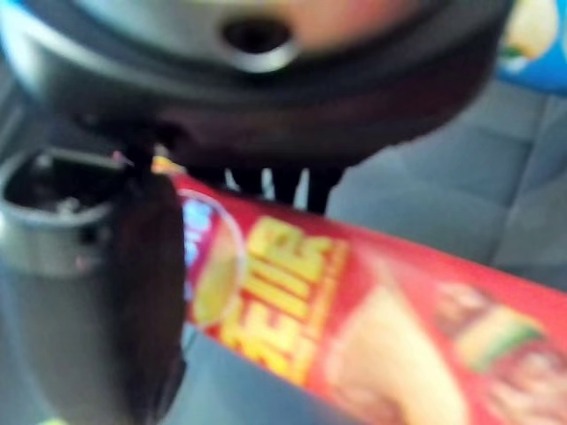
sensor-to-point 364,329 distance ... 7.0 cm
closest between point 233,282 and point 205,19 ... point 205,19
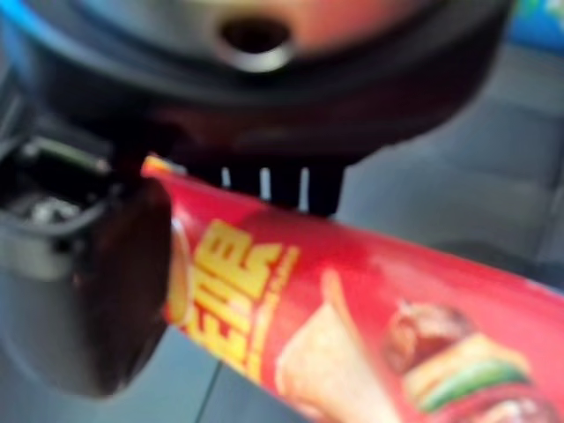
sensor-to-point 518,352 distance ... 6.1 cm
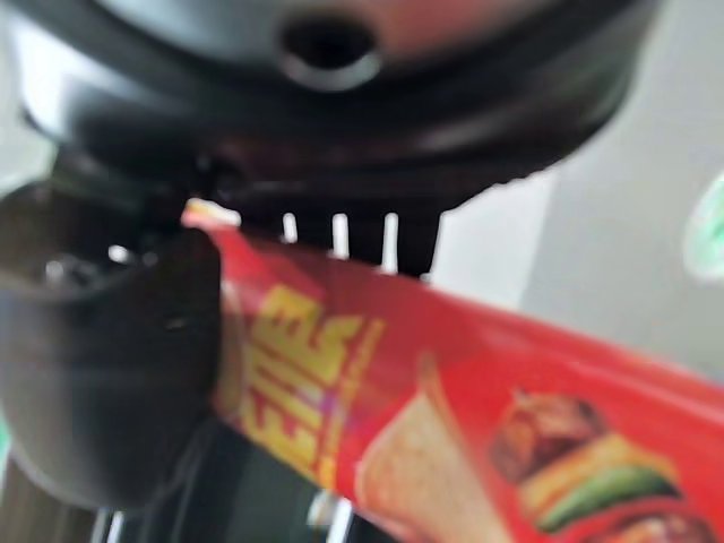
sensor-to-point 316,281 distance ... 8.6 cm
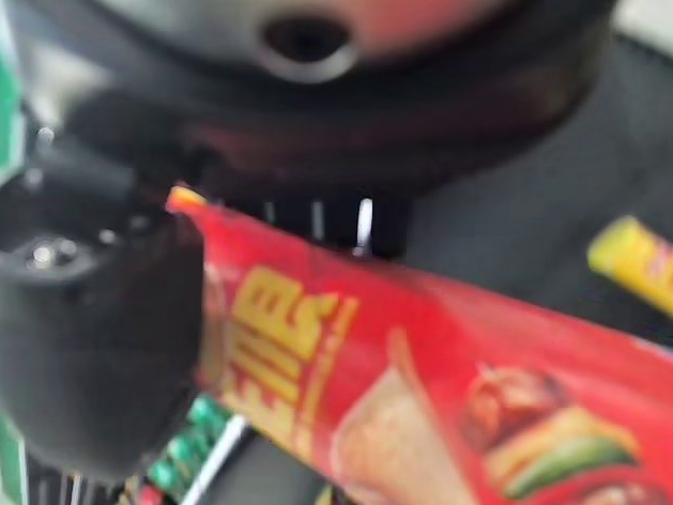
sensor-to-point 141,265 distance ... 5.3 cm
